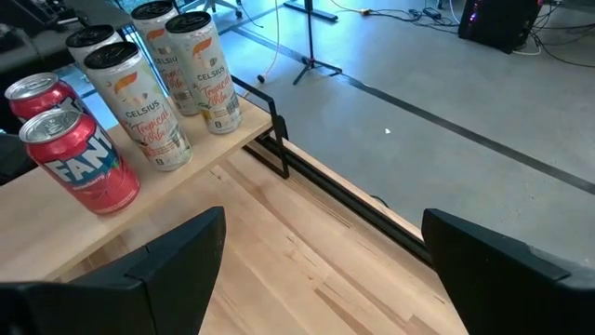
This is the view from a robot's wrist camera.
<question>To set a sponge in the opposite half of the image from the white can located at [123, 78], should the robot put it in the left or right half?</question>
<answer>right</answer>
<question>If air were blown at the white can located at [123, 78] from the photo's middle outward, which way would the white can located at [123, 78] be pushed, right or left?</question>
<answer>left</answer>
<question>To keep a napkin apart from the red can located at [40, 93], which side of the photo, right or left, should it be placed on?</question>
<answer>right</answer>
